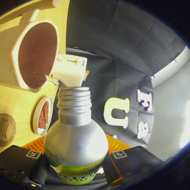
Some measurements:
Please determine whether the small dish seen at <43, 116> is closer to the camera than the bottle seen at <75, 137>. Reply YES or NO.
NO.
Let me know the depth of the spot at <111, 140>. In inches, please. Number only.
4
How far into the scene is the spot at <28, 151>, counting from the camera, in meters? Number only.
0.05
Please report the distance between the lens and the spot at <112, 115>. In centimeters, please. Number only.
77
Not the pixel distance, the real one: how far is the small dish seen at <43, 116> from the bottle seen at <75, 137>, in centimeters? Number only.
31
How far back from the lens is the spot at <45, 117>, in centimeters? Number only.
32
